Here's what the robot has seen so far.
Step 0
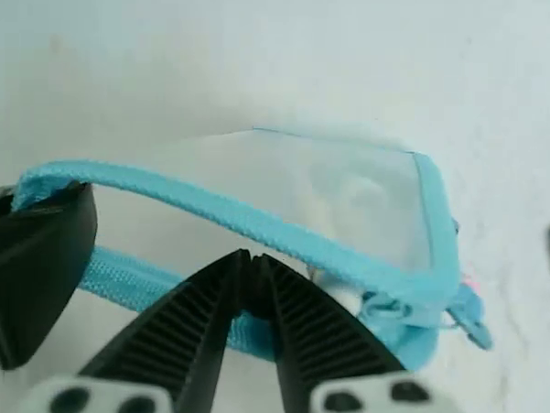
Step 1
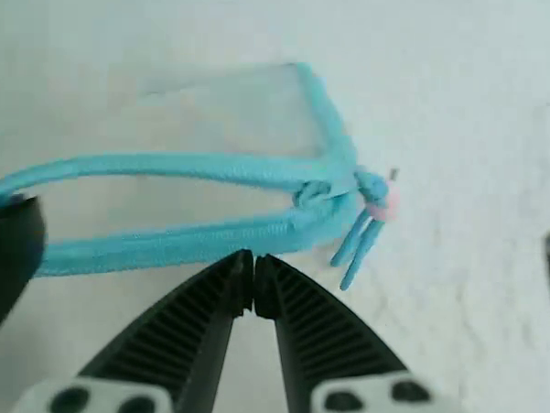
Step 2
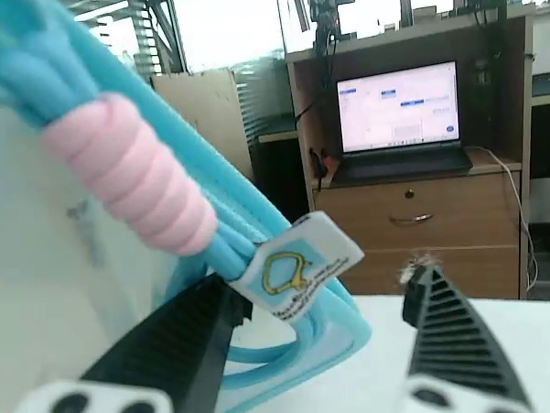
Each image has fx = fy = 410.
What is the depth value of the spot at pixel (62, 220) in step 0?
The spot at pixel (62, 220) in step 0 sits about 12.9 cm away.
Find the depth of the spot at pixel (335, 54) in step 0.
Its depth is about 27.7 cm.
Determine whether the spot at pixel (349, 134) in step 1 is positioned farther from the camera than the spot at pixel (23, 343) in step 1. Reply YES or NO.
NO
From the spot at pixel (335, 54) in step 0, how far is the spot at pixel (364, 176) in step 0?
Straight line: 8.6 cm.
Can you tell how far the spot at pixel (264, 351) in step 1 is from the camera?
The spot at pixel (264, 351) in step 1 sits about 30.0 cm away.
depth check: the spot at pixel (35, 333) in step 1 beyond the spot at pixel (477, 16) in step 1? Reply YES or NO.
YES
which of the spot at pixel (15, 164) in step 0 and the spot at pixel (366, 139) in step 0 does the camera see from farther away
Probably the spot at pixel (15, 164) in step 0.
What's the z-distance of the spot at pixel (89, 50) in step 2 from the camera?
Somewhere near 8.7 cm.
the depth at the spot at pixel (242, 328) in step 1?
Looks like 30.5 cm.
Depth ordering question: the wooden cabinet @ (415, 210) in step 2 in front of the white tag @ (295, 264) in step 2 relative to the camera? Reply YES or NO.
NO
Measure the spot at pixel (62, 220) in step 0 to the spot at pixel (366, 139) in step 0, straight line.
Approximately 19.7 cm.
